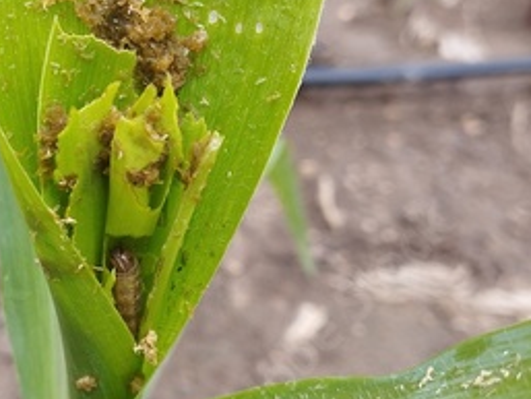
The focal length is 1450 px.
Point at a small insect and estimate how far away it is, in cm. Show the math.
Location: (127, 286)
Endpoints: (120, 247), (133, 335)
Apparent span = √((133 − 120)² + (335 − 247)²) = 89 px
True span ≈ 1.5 cm
Depth = focal length × true span ÷ apparent span = 1450 × 1.5 ÷ 89 = 24.4 cm
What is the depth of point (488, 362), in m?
0.222
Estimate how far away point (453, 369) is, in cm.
22.5
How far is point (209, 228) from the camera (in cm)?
24.5
